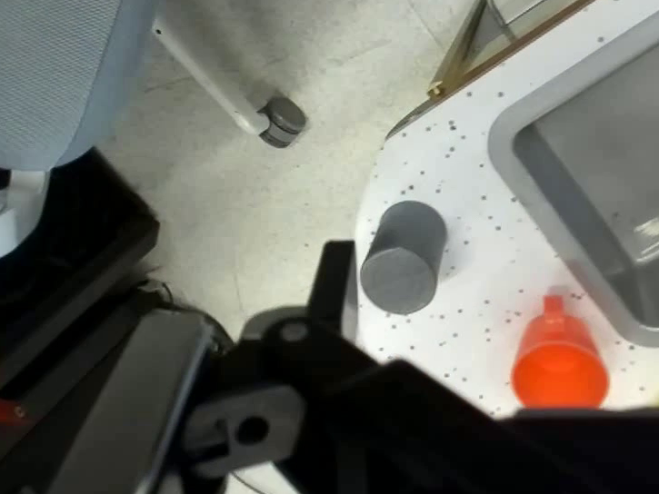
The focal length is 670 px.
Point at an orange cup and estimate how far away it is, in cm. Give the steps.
Pixel: (559, 370)
Endpoints: (518, 351), (596, 351)
Apparent size = 596 − 518 = 78 px
Actual size ≈ 4.5 cm
Distance from the camera = focal length × actual size ÷ apparent size = 670 × 4.5 ÷ 78 = 38.7 cm
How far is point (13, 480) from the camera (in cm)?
85.5
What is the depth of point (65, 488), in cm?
8.0
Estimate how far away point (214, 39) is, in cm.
99.4
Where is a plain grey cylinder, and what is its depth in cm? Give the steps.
Pixel: (402, 264)
Endpoints: (369, 249), (439, 265)
Apparent size = √((439 − 369)² + (265 − 249)²) = 72 px
Actual size ≈ 3.9 cm
Distance from the camera = focal length × actual size ÷ apparent size = 670 × 3.9 ÷ 72 = 36.3 cm
